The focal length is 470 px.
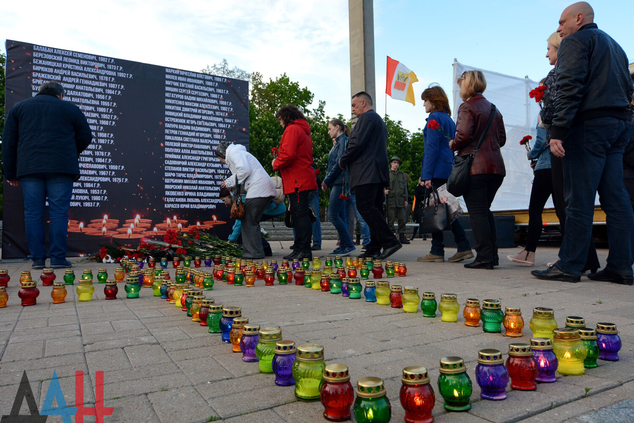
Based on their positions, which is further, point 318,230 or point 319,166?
point 319,166

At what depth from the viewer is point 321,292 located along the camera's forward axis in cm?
436

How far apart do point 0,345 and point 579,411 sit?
8.82 ft

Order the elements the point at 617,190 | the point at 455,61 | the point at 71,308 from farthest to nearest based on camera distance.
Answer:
1. the point at 455,61
2. the point at 617,190
3. the point at 71,308

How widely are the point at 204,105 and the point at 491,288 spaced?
7.24m

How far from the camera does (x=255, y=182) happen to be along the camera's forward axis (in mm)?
7309

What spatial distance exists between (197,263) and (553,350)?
18.2 ft

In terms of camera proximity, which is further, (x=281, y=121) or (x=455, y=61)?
(x=455, y=61)

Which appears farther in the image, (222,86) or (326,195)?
(326,195)

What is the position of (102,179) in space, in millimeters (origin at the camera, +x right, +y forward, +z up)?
(-3881, 8500, 570)

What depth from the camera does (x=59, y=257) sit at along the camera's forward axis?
21.6 ft

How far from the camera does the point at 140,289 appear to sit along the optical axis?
14.5 feet

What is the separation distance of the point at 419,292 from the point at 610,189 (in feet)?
6.74

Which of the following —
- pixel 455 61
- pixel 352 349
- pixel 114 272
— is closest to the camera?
pixel 352 349

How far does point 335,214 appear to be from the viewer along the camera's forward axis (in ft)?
26.5

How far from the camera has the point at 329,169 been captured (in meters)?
8.36

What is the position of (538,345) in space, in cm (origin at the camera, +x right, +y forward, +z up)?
(89, 190, -54)

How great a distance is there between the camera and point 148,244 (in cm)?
764

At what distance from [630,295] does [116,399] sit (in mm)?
3941

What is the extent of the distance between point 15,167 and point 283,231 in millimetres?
11354

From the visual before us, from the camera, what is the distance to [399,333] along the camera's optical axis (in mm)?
2703

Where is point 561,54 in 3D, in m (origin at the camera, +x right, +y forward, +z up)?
(2.26, 4.34, 1.45)

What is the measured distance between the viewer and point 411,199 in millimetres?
32000
